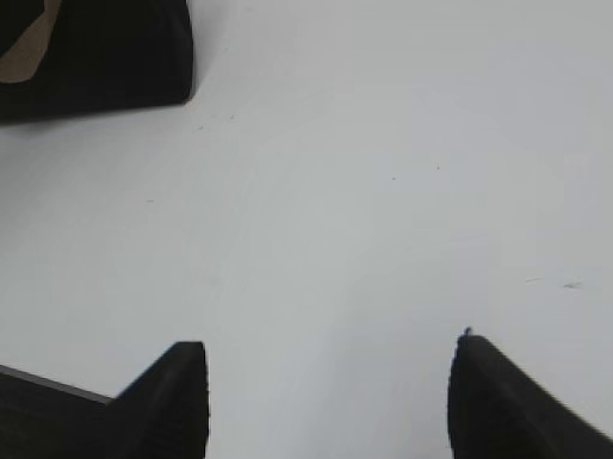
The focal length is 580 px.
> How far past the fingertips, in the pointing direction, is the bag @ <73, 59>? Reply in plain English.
Approximately 0.332 m.
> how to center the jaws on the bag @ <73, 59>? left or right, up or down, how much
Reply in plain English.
0.171 m left and 0.034 m up should do it.
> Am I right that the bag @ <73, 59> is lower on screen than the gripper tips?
No.
